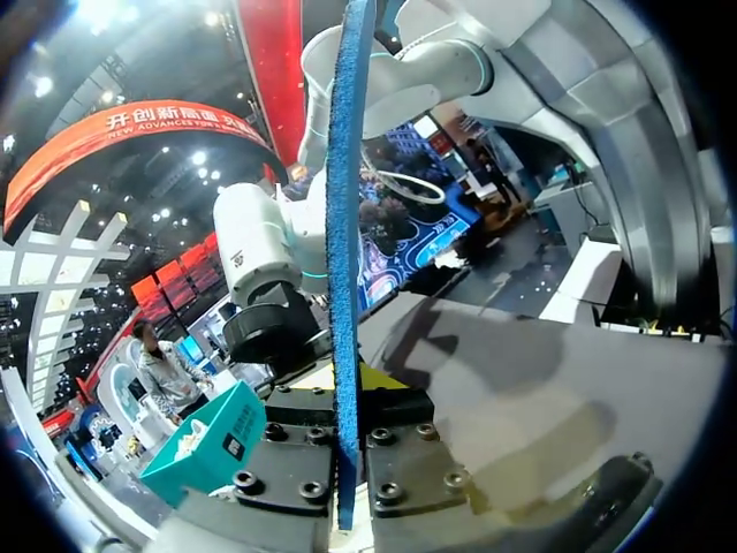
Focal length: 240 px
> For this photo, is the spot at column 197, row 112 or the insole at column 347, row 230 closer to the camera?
The insole at column 347, row 230.
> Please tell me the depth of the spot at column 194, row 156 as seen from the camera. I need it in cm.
386.0 centimeters.
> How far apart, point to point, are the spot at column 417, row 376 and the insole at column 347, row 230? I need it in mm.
414 millimeters.
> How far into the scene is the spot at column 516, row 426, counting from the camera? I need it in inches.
7.3 inches.
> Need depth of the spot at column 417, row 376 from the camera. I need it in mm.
411 millimeters.
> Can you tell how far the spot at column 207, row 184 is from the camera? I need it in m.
5.056 meters.
